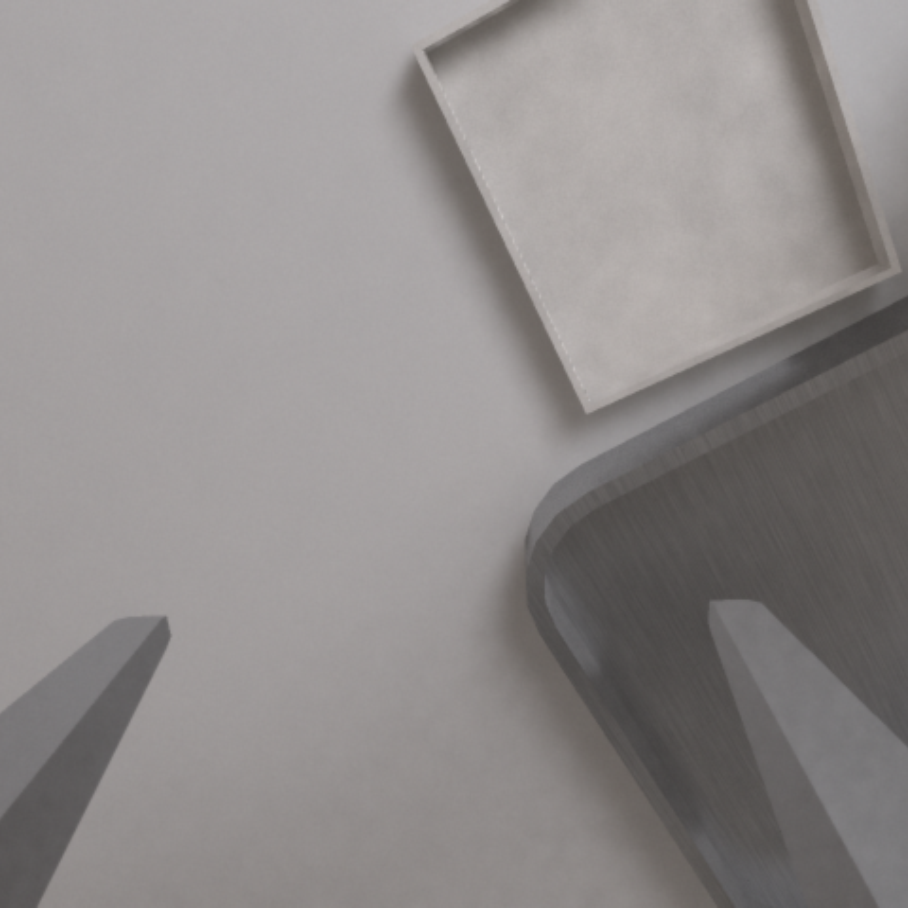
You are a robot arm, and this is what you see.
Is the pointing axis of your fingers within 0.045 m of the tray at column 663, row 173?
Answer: no
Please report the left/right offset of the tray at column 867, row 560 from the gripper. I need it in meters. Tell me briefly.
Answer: 0.177 m to the right.
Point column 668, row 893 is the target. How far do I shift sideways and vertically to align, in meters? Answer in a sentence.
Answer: The move is 0.104 m to the right and 0.331 m down.
